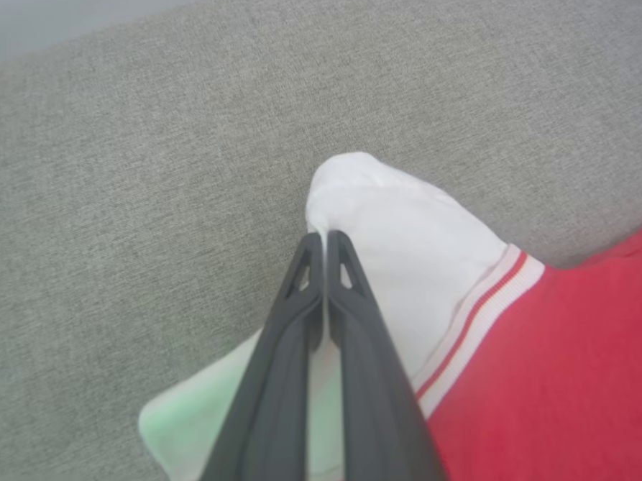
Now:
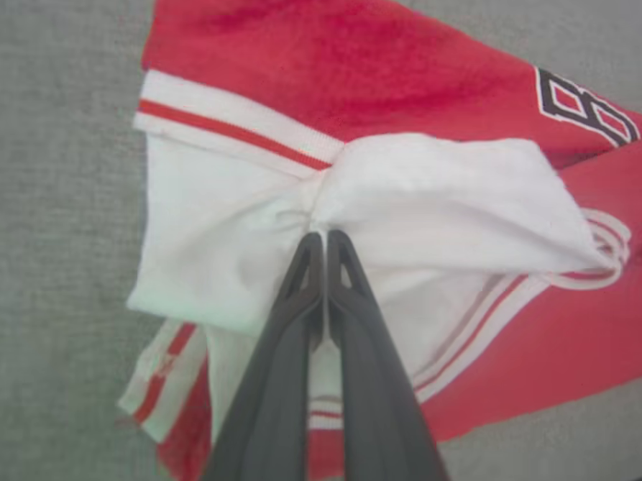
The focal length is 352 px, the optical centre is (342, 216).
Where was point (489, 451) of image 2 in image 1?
out of view
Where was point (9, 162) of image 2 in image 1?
out of view
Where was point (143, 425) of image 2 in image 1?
out of view
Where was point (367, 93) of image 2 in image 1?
out of view
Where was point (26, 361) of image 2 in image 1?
out of view
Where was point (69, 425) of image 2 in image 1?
out of view
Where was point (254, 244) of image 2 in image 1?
out of view
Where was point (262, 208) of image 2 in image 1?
out of view
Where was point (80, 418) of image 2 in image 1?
out of view
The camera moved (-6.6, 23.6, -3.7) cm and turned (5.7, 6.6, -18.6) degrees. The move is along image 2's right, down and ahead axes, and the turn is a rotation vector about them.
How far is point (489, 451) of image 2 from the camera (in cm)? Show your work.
Same point in image 1: out of view, so can't triangulate
Depth by eye ≈ 14.6 cm
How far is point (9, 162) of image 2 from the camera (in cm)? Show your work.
Same point in image 1: out of view, so can't triangulate
Depth by eye ≈ 10.3 cm
